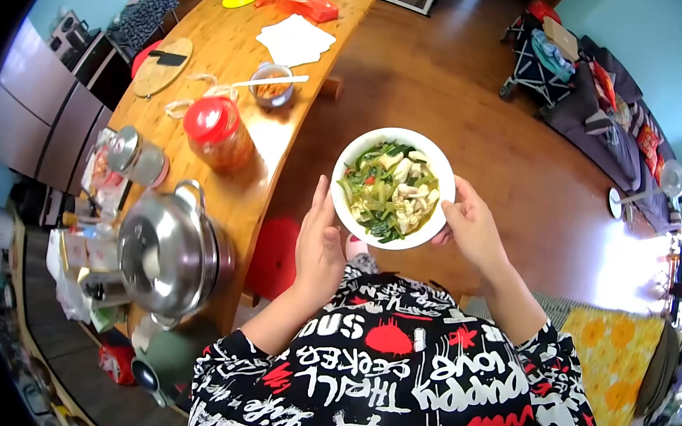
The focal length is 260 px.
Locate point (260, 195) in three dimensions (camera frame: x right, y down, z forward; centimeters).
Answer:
(-23.4, -4.9, 72.4)

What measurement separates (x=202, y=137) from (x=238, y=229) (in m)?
0.275

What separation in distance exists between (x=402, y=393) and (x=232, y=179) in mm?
699

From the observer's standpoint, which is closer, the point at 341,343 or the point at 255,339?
the point at 341,343

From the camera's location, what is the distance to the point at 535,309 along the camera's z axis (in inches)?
10.88

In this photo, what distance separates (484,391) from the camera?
0.584ft

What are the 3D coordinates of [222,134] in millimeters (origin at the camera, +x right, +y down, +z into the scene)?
(-290, -185, 555)

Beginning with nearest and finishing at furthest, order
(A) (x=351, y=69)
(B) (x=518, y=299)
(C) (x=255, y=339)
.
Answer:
(B) (x=518, y=299) < (C) (x=255, y=339) < (A) (x=351, y=69)

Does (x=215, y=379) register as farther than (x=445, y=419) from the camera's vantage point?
Yes

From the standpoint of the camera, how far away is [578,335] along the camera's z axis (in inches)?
17.41

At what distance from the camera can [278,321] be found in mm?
333

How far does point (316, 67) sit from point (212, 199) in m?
0.555

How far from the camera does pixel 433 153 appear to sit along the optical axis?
357mm

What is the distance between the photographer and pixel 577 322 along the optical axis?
1.557 ft

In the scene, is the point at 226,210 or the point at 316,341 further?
the point at 226,210

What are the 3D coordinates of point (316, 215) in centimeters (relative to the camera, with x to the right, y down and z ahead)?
(-3.4, 0.4, 35.4)

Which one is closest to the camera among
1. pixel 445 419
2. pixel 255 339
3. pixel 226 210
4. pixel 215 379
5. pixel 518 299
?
pixel 445 419

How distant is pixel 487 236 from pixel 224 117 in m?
0.604

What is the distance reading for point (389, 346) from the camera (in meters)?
0.251

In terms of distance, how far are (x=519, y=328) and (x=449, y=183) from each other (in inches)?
9.66

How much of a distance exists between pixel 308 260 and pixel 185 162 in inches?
25.78

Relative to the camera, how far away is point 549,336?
26.4 cm

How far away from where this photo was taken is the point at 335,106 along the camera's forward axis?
5.299ft
